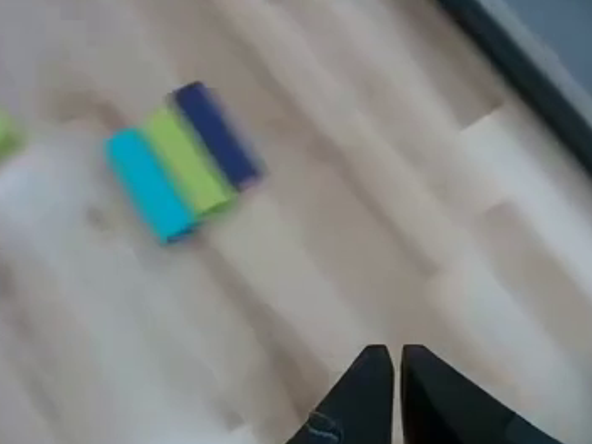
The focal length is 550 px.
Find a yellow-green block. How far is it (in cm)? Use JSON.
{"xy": [204, 189], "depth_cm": 33.3}
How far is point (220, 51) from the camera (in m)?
0.375
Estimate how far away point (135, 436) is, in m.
0.308
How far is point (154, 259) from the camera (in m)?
0.334
